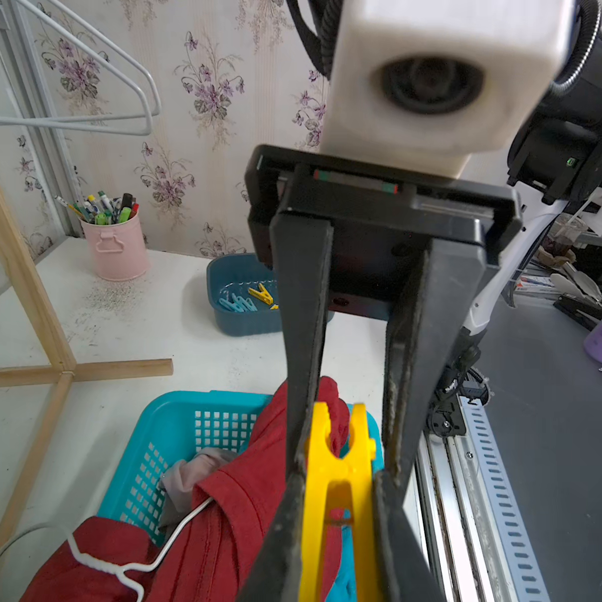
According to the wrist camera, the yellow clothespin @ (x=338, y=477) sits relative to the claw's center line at 0.008 m up.
